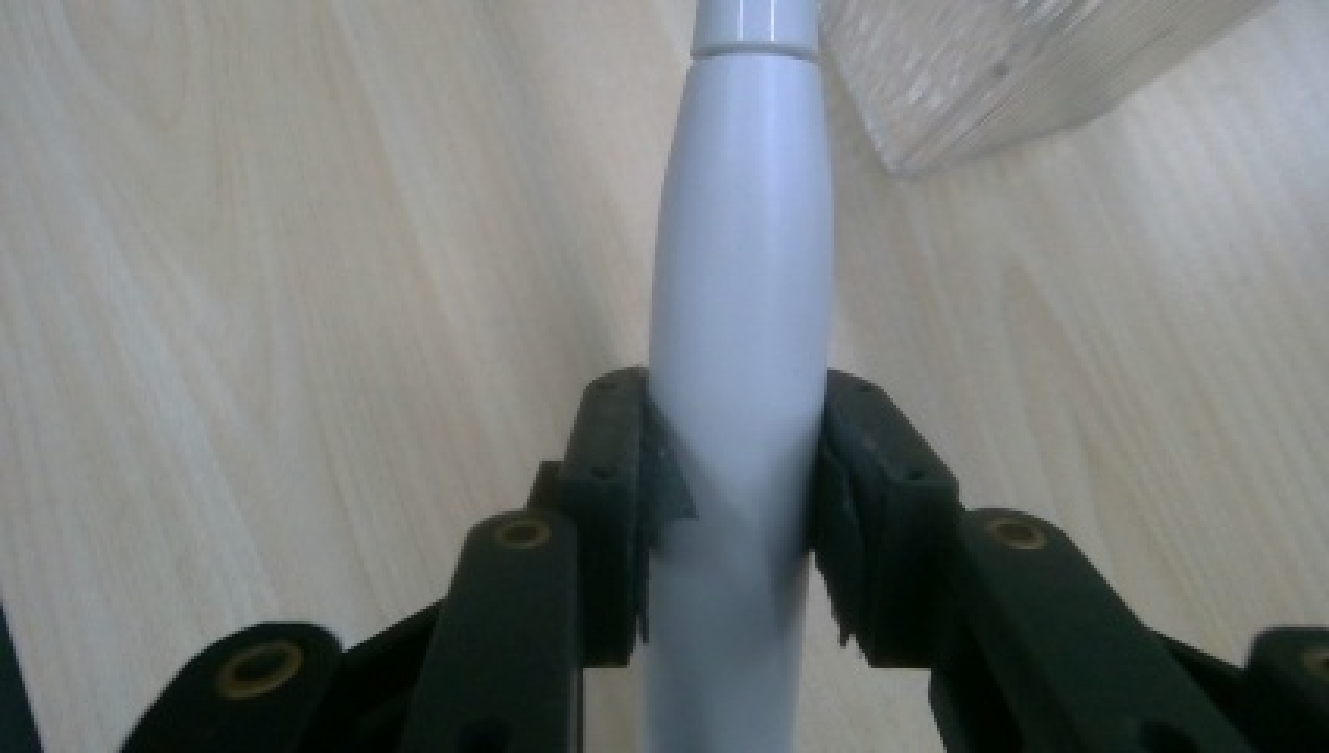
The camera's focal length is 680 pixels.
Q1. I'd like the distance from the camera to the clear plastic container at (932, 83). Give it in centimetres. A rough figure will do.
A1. 15 cm

